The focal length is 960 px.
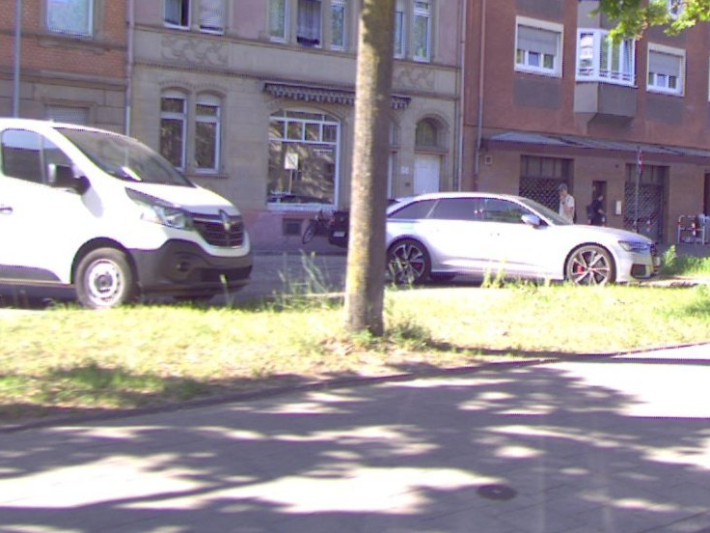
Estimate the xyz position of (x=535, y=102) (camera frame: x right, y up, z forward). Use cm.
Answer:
(585, 508, 3027)

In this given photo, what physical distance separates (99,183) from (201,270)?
4.25 feet

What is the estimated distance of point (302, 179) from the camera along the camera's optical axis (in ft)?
103

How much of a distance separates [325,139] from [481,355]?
19805 mm

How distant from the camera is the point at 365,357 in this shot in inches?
280

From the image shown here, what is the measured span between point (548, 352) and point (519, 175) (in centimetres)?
2826

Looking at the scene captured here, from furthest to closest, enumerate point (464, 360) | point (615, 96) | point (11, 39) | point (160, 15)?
1. point (615, 96)
2. point (160, 15)
3. point (11, 39)
4. point (464, 360)

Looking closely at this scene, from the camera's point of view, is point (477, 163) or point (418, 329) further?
point (477, 163)

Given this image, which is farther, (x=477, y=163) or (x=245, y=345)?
(x=477, y=163)

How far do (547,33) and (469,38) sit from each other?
3486 mm

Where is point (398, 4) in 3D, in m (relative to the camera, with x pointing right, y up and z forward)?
(0.35, 1.98, 7.44)

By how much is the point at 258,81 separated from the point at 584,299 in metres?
15.7

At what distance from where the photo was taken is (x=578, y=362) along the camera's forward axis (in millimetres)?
7466

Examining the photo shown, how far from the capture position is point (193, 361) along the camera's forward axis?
6997 mm

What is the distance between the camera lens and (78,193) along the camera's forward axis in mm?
9941

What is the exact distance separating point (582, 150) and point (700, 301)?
1855 cm

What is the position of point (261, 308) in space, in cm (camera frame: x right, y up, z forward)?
(-92, -40, 980)

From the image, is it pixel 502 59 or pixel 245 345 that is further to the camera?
pixel 502 59

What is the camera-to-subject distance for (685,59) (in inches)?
1349

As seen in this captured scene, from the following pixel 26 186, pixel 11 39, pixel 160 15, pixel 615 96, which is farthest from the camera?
pixel 615 96

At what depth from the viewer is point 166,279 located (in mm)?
9670

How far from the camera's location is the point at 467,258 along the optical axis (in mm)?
14779

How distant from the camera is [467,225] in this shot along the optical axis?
14.8 metres
